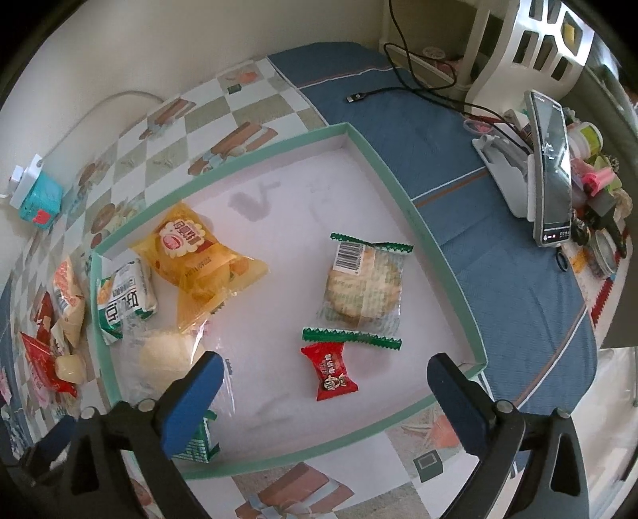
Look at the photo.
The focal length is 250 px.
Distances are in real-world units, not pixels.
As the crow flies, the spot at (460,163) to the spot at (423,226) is 5 in.
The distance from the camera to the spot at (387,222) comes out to 7 in.
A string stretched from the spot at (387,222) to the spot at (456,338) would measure 4 in.
